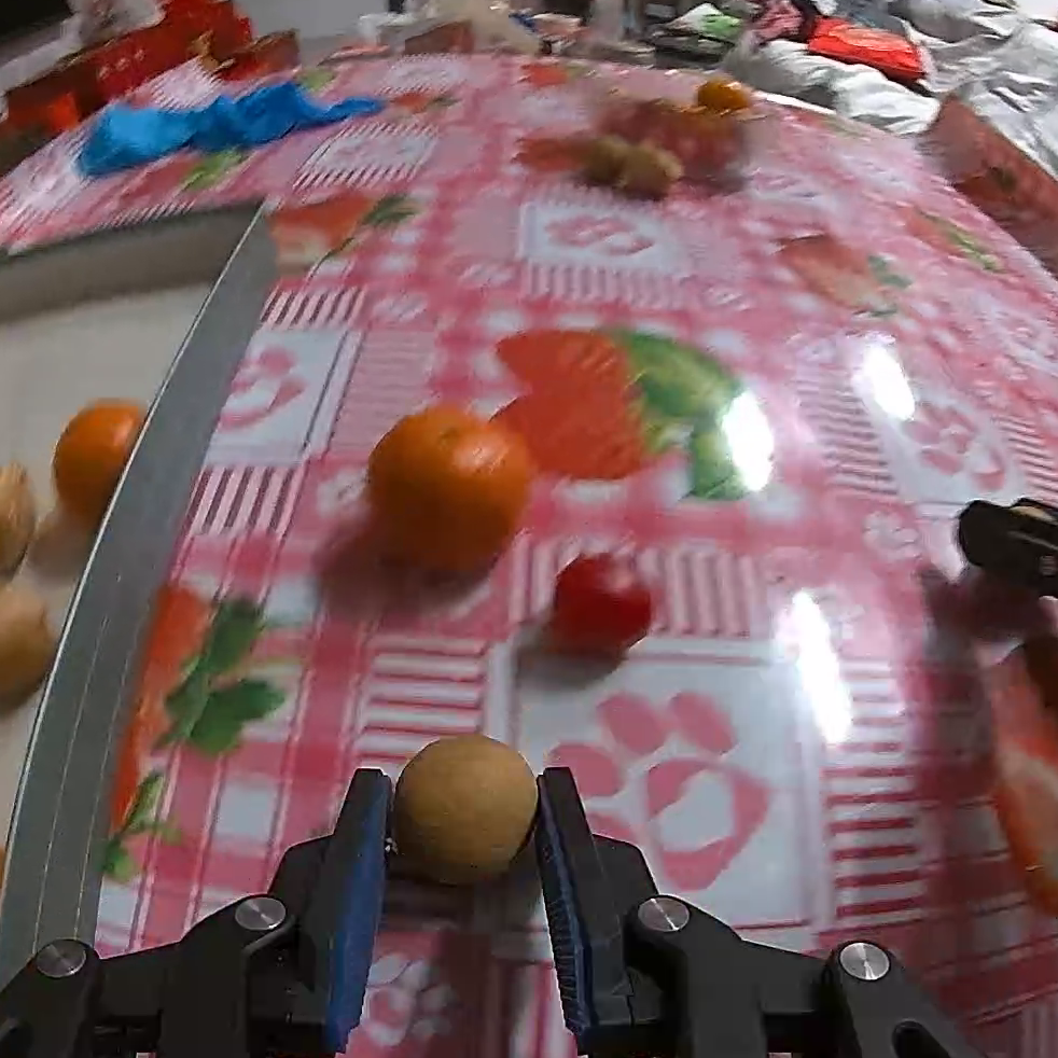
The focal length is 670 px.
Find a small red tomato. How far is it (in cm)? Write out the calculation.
Position in the image: (603, 607)
Edges: (554, 597), (653, 611)
Size in the image = √((653 − 554)² + (611 − 597)²) = 100 px
Real size ≈ 2.2 cm
Depth = focal length × real size / size in the image = 670 × 2.2 / 100 = 14.7 cm
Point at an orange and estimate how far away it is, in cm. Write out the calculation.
Position in the image: (454, 475)
Edges: (369, 463), (522, 514)
Size in the image = √((522 − 369)² + (514 − 463)²) = 161 px
Real size ≈ 3.6 cm
Depth = focal length × real size / size in the image = 670 × 3.6 / 161 = 15.0 cm
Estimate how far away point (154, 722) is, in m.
0.142
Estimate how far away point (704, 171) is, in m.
0.302
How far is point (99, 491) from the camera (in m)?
0.148
